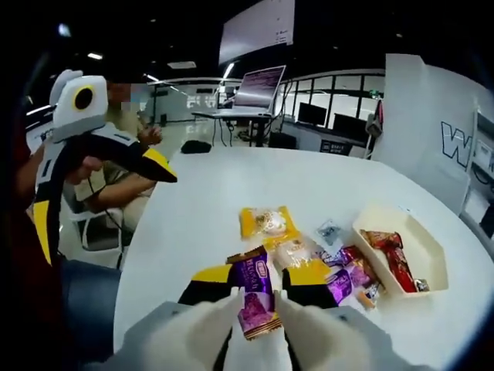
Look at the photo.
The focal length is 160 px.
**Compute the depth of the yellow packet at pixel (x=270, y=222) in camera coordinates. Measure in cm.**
20.3 centimetres

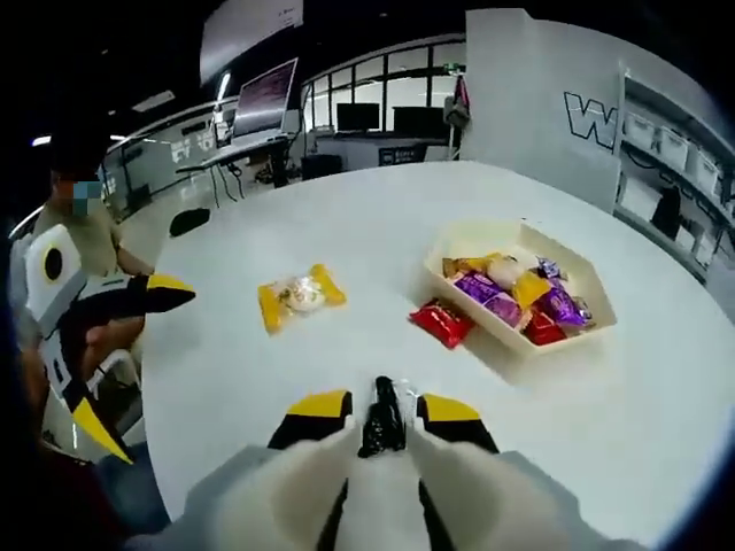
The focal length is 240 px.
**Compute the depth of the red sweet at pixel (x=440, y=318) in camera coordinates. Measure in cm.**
18.5 centimetres

